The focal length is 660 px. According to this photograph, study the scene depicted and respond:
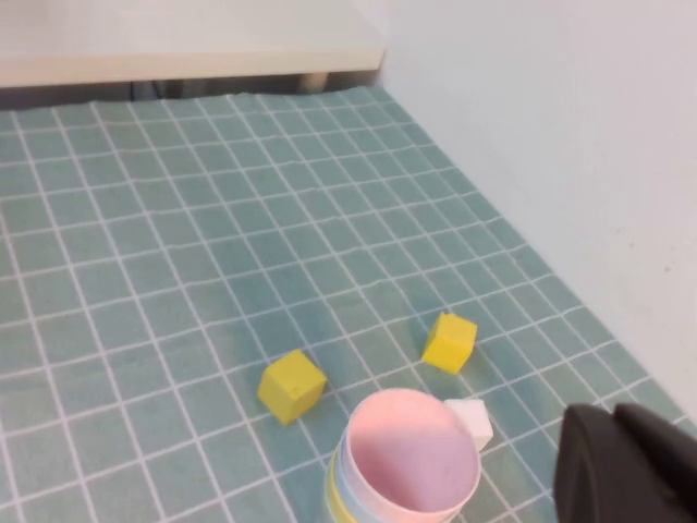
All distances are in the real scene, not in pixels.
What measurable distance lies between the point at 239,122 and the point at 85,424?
0.396 meters

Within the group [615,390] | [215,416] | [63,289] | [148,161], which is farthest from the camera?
[148,161]

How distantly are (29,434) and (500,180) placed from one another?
0.526 meters

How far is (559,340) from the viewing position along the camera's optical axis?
2.034 ft

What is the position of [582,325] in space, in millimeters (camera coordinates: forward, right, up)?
(643, 235, -53)

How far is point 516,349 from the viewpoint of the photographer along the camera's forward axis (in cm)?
59.9

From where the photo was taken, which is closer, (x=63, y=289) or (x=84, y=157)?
(x=63, y=289)

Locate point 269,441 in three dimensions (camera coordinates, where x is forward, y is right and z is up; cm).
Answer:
(47.2, -5.1, -12.3)

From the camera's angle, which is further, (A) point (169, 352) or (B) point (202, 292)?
(B) point (202, 292)

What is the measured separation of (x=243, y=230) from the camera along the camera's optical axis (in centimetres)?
61.7

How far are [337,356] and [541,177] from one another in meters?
0.306

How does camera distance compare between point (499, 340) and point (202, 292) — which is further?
point (499, 340)

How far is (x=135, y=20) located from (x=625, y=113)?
0.522m

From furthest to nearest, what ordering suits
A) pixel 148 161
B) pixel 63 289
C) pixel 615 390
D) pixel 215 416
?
1. pixel 148 161
2. pixel 615 390
3. pixel 63 289
4. pixel 215 416

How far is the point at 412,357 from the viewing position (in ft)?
1.841

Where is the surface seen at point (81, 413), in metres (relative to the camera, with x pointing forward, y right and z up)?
(0.454, -0.177, -0.098)

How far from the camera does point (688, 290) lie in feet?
1.893

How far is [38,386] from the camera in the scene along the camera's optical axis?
0.459 meters

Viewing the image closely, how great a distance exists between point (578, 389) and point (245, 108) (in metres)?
0.465

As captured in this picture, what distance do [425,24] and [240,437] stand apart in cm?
54.6

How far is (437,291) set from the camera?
0.626 metres

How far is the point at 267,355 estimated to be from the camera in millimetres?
526

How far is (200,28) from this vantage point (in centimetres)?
76.2
